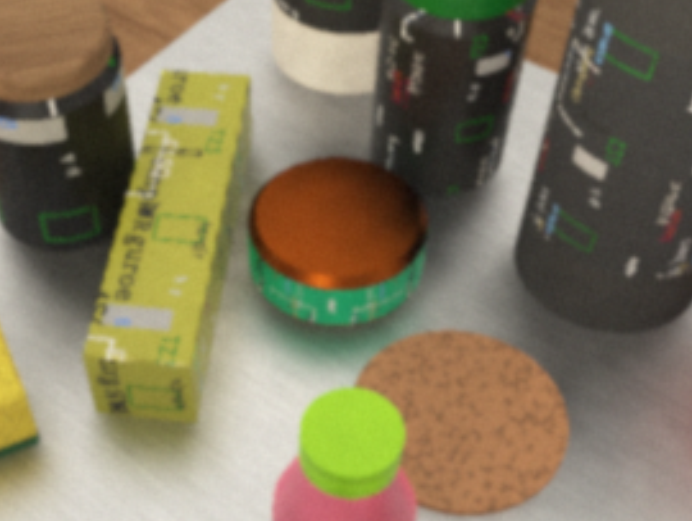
Of the pair point (542, 183) and point (542, 52), the one farther out is point (542, 52).
Between point (444, 165) and point (185, 24), the one that comes first in depth is point (444, 165).
Point (201, 168) is at a depth of 525 mm.
Relative to the camera, point (439, 427) sits at a depth of 483 mm.
Relative to the camera, point (372, 42) sits at a depth of 608 mm.
In the real scene, point (542, 183) and point (185, 24) are separated by 1275 mm, point to point.
